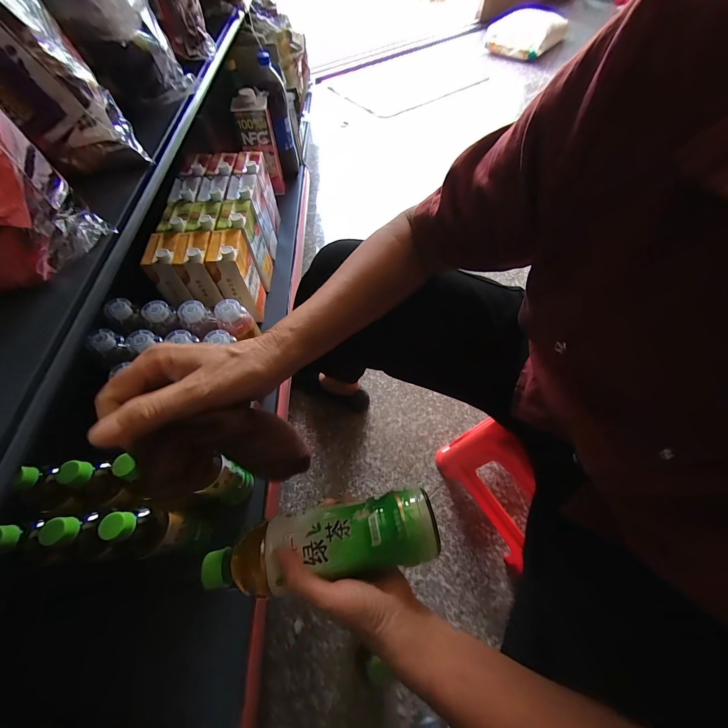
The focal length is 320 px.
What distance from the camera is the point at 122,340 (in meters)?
0.59

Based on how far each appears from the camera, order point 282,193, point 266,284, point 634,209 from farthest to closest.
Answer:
point 282,193, point 266,284, point 634,209

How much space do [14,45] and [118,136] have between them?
0.09 meters

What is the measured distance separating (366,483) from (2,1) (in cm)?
84.5

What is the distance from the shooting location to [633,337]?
196 millimetres

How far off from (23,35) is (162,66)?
0.19 meters

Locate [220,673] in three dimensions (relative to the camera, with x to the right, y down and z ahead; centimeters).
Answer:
(-24.9, 53.6, 54.7)

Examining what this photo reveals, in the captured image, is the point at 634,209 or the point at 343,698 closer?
the point at 634,209

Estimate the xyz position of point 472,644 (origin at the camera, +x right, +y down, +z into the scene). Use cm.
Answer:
(8.6, 22.2, 25.0)

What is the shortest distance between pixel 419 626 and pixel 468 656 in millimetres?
39

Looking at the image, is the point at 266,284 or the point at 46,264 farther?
the point at 266,284

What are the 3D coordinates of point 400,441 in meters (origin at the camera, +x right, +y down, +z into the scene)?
(0.092, 0.194, 0.790)

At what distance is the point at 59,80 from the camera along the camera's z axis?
0.32m

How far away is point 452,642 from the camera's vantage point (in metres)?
0.24

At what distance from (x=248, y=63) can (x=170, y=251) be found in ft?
2.30

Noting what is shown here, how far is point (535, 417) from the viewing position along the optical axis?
36.0 centimetres

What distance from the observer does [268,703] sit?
0.57m

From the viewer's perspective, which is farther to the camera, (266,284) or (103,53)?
(266,284)

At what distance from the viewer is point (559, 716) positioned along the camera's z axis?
0.673 feet

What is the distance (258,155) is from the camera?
0.82 m

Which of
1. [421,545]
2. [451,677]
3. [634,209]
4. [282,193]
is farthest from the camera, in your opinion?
[282,193]

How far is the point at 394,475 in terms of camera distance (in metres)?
0.76

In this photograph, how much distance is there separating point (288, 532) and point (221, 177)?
84.2 centimetres
